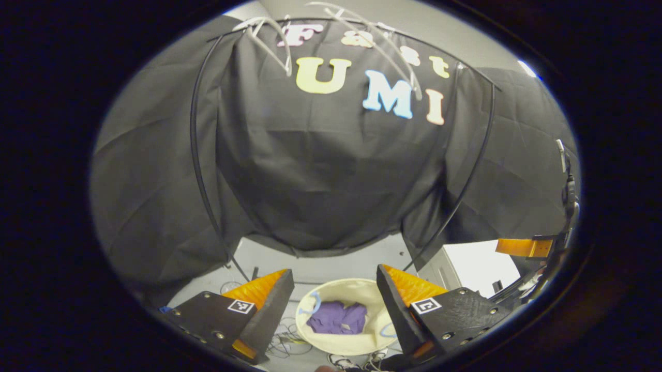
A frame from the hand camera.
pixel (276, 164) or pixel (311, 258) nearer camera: pixel (276, 164)
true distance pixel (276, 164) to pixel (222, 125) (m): 0.46
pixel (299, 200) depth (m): 1.05
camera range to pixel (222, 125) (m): 0.78
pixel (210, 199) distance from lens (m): 0.83
